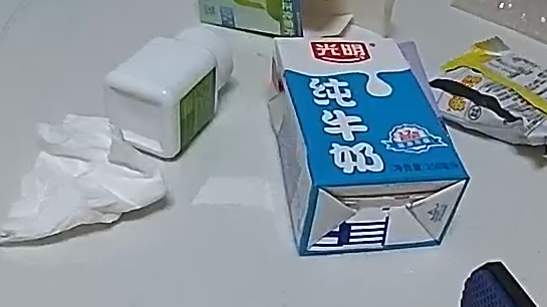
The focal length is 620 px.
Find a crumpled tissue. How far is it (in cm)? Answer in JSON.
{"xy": [75, 184], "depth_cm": 27.8}
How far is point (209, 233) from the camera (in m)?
0.258
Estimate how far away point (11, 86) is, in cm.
35.0
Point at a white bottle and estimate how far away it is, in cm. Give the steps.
Pixel: (166, 93)
Opposite edges: (140, 48), (203, 129)
Size in the image = √((203 − 140)² + (129 − 48)²) = 103 px
Real size ≈ 5.0 cm
Distance from the camera = focal length × real size ÷ size in the image = 620 × 5.0 ÷ 103 = 30.1 cm
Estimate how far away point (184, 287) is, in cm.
23.5
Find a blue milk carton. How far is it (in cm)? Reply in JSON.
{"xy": [361, 154], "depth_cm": 23.6}
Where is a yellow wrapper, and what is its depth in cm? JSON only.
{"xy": [522, 103], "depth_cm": 29.8}
